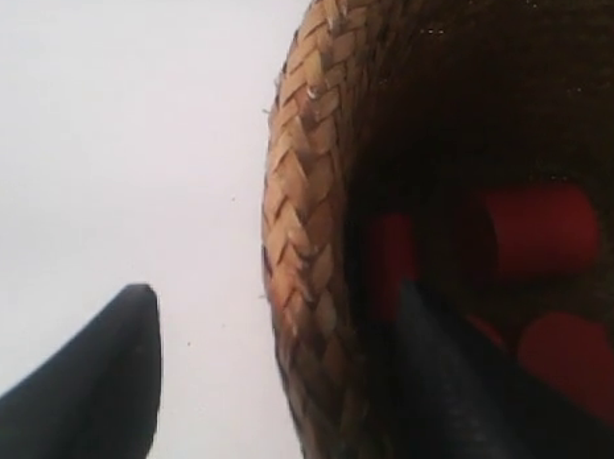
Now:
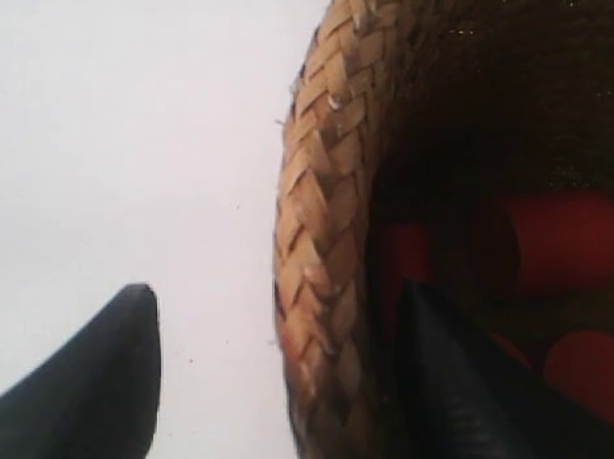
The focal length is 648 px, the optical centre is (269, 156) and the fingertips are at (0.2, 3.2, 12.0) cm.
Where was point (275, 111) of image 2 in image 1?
[263, 102]
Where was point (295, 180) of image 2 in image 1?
[279, 159]
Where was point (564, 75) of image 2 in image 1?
[535, 72]
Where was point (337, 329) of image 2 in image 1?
[316, 282]
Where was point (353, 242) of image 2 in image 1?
[329, 211]
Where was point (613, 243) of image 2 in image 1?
[588, 233]
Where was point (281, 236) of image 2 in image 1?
[269, 206]
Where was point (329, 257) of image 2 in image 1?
[308, 222]
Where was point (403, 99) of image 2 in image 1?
[379, 92]
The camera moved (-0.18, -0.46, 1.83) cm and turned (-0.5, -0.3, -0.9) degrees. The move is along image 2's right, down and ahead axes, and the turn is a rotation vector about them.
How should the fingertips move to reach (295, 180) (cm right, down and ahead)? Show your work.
Same point in image 1: (279, 159)
Lens distortion: small
With the camera's turn undone = (279, 159) rotated by (0.5, 0.3, 0.9) degrees = (282, 154)
Shift in y = 154 - 180 = -26 px
Pixels from centre = 154 - 156 = -2 px
Depth = (focal length * move down - pixels from centre * move ahead) / shift = (648 * (-0.46) - (-2) * 1.83) / (-26) = (-298.08 - (-3.66)) / (-26) = -294.42 / (-26) = 11.3 cm
Right of the camera = (x - centre x) * depth / focal length = (295 - 269) * 11.3 / 648 = 0.5 cm
Down from the camera = (y - centre y) * depth / focal length = (180 - 156) * 11.3 / 648 = 0.4 cm
From the fingertips = (right, down, depth) - fingertips = (0.5, 0.4, 11.3) - (0.2, 3.2, 12.0) = (0.3, -2.8, -0.7) cm
Is that point where the fingertips would close? no
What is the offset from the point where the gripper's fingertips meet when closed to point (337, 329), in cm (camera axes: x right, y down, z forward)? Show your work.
Same point in image 1: (316, 282)
Lens distortion: small
With the camera's turn undone = (316, 282) rotated by (0.5, 0.3, 0.9) degrees = (317, 277)
Shift in y = 277 - 329 = -52 px
Pixels from centre = 277 - 156 = 121 px
Depth = (focal length * move down - pixels from centre * move ahead) / shift = (648 * (-0.46) - 121 * 1.83) / (-52) = (-298.08 - 221.43) / (-52) = -519.51 / (-52) = 10.0 cm
Right of the camera = (x - centre x) * depth / focal length = (337 - 269) * 10.0 / 648 = 1.0 cm
Down from the camera = (y - centre y) * depth / focal length = (329 - 156) * 10.0 / 648 = 2.7 cm
From the fingertips = (right, down, depth) - fingertips = (1.0, 2.7, 10.0) - (0.2, 3.2, 12.0) = (0.8, -0.5, -2.0) cm
Is that point where the fingertips would close? maybe
